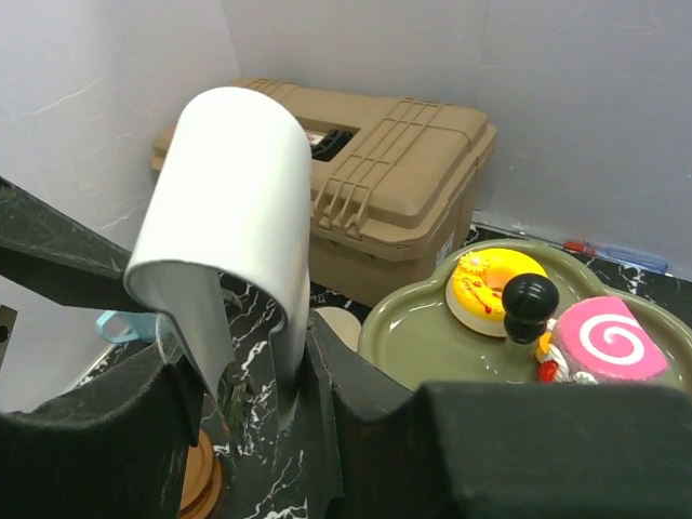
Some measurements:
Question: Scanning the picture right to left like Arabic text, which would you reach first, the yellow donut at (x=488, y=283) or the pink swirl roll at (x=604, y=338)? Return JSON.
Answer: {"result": "the pink swirl roll"}

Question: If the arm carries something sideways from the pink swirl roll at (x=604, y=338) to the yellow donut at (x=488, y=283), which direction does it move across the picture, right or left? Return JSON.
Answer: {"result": "left"}

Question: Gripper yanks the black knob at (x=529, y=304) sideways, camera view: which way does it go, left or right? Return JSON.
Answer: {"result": "left"}

